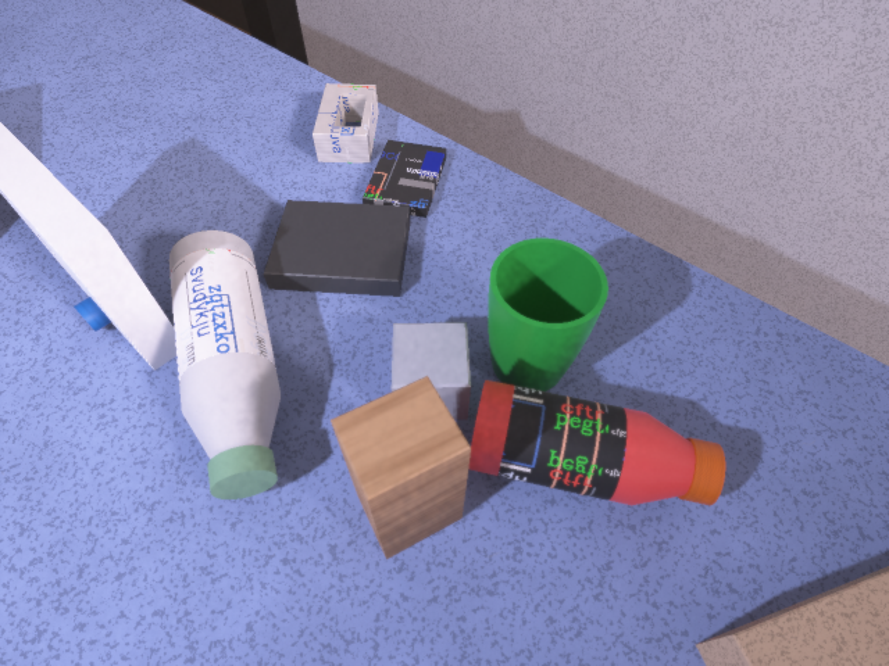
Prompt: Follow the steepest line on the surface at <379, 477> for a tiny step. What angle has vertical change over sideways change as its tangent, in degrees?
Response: 0°

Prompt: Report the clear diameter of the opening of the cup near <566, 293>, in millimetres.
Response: 51 mm

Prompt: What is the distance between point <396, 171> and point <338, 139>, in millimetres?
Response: 51 mm

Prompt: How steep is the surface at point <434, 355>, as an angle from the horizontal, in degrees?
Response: 0°

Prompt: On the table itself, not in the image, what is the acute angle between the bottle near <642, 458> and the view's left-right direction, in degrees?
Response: 13°

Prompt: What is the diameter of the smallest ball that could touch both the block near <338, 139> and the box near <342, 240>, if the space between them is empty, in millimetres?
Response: 62 mm

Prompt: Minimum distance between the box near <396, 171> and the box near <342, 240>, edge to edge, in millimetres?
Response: 7 mm

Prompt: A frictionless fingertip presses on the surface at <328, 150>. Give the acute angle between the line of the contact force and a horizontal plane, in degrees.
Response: 0°

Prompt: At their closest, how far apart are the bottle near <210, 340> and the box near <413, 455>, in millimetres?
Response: 36 mm

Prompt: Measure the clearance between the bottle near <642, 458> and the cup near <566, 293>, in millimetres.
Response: 9 mm

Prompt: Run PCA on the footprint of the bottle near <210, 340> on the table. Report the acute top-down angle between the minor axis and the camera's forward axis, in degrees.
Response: 71°

